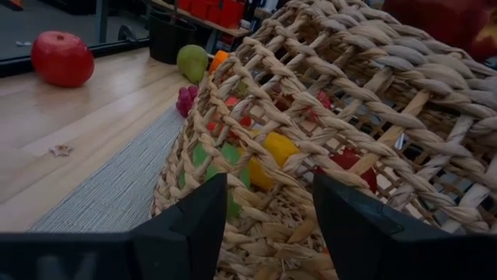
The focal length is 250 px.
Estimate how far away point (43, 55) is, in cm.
36.3
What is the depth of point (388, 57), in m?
0.130
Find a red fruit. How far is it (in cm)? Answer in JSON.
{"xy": [60, 54], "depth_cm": 36.8}
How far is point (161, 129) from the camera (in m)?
0.397
